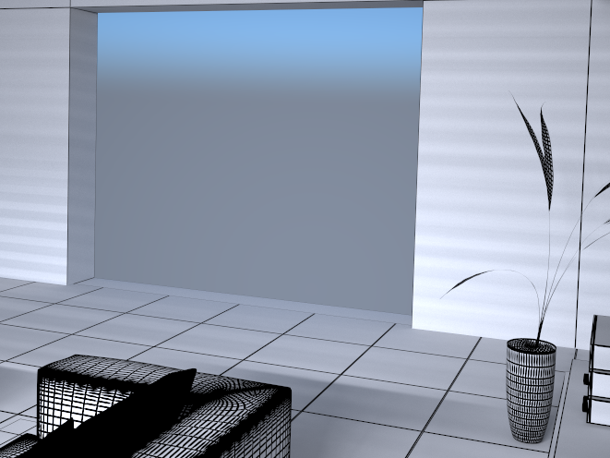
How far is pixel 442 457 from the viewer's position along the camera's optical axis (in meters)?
3.60

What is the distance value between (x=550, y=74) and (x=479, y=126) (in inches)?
21.8

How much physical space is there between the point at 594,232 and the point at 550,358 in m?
1.73

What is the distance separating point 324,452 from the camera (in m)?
3.61

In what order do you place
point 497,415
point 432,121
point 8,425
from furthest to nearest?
1. point 432,121
2. point 497,415
3. point 8,425

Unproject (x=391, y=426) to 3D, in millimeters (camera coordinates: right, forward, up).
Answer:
(409, 3928, -921)

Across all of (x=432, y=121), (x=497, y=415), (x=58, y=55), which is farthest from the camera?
(x=58, y=55)

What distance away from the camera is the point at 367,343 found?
17.2 ft

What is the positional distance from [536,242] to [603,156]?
69 centimetres

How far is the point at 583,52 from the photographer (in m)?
5.00

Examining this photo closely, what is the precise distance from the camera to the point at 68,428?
2.08 m

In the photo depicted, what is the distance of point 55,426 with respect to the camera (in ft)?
9.51

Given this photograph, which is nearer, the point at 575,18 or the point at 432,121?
the point at 575,18

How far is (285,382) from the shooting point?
449 centimetres

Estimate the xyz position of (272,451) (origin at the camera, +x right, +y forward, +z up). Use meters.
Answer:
(-0.10, 2.67, -0.70)

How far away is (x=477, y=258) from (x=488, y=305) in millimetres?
317

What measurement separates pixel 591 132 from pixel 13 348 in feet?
12.4

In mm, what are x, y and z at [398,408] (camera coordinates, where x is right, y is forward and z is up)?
(466, 4153, -889)

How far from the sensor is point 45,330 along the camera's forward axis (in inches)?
211

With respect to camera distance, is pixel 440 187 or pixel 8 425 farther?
pixel 440 187

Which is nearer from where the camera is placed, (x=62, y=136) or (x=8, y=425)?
(x=8, y=425)

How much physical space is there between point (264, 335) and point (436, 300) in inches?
46.5

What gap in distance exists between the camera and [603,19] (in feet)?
16.2
